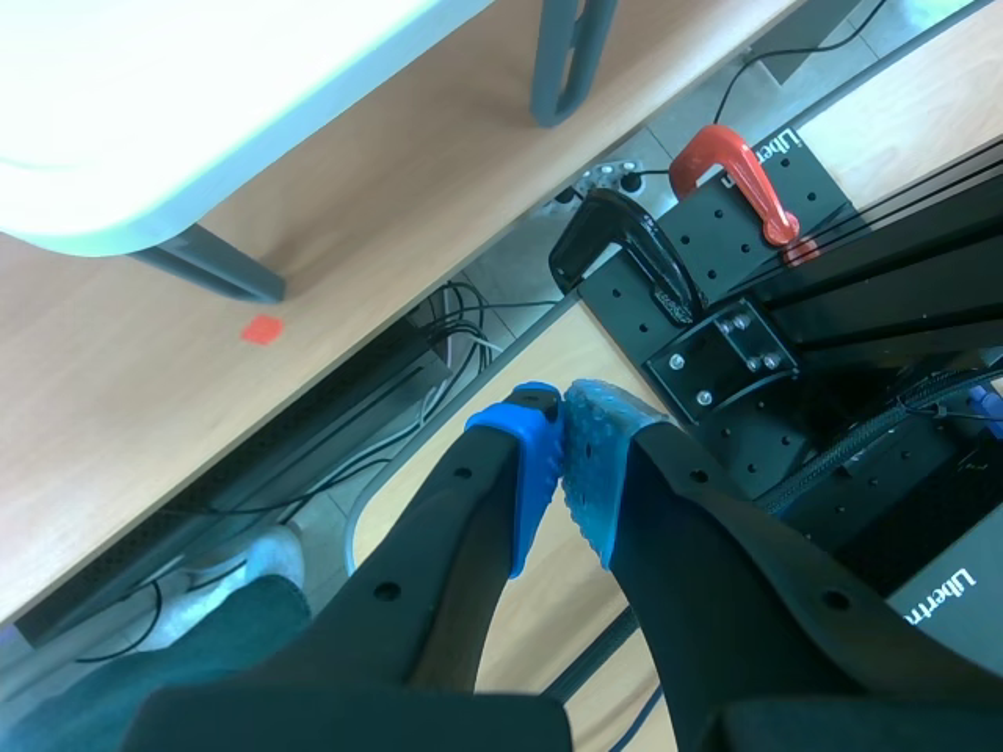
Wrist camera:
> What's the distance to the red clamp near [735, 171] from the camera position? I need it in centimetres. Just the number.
41.1
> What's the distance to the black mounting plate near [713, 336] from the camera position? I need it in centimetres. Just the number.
39.9
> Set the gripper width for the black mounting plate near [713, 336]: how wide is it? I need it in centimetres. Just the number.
5.2
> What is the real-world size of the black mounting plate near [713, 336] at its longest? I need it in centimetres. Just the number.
7.9
